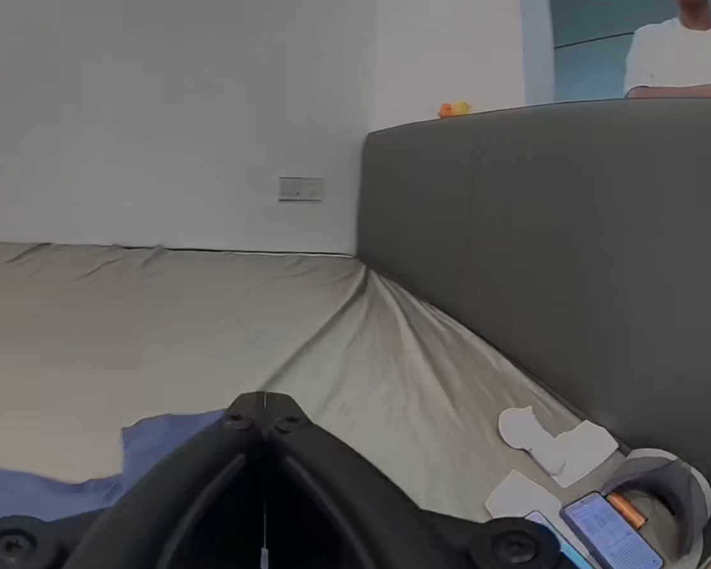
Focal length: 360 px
point (63,336) compared to point (83,29), nearer: point (63,336)
point (198,210) z distance from camera: 126 centimetres
deeper of point (494,282) and point (147,287): point (147,287)
point (34,13) camera range: 73 centimetres
distance camera to point (75,6): 80 centimetres
line length point (34,13) to point (83,29): 26 centimetres
